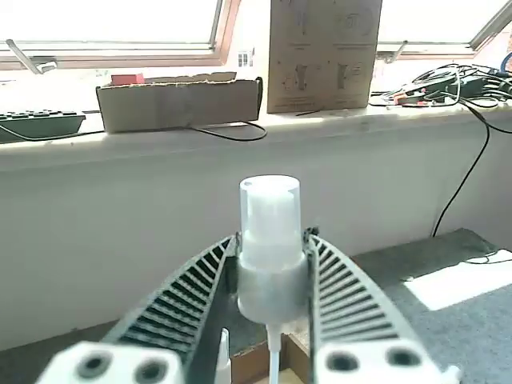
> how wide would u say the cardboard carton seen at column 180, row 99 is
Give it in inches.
That'd be about 2.1 in.
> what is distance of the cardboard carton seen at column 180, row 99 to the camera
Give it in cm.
Roughly 40.8 cm from the viewpoint.
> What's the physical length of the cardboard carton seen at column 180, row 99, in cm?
around 18.3 cm
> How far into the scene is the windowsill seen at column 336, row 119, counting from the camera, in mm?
The camera is 517 mm from the windowsill seen at column 336, row 119.
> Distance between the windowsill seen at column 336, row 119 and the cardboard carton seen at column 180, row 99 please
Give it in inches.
~9.0 in
